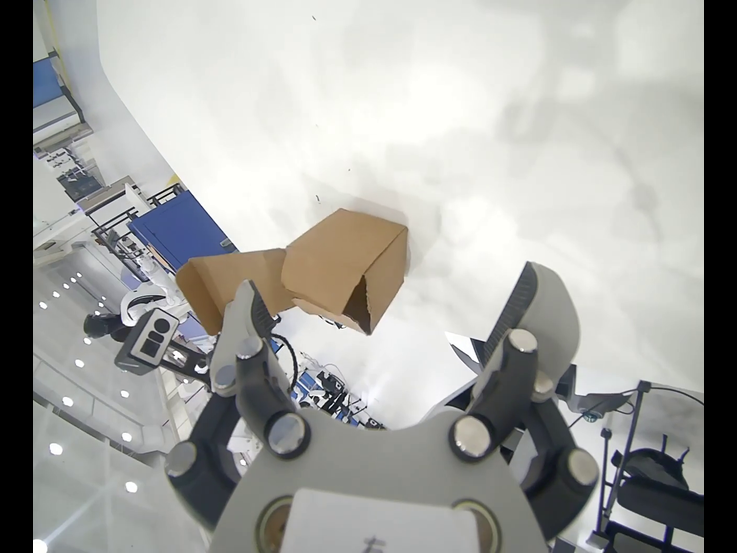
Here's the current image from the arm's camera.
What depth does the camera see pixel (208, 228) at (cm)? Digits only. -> 115.3
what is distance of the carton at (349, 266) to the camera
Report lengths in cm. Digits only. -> 20.6
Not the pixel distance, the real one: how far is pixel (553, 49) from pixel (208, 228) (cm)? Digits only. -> 137.0
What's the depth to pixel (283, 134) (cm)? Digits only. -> 25.6
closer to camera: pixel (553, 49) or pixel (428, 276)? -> pixel (553, 49)
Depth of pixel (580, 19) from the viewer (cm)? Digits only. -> 9.8
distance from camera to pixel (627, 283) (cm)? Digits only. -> 15.9
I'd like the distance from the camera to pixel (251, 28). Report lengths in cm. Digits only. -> 19.3
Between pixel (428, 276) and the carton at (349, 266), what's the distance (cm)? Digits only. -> 10.0
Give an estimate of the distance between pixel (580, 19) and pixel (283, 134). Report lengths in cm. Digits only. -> 24.5
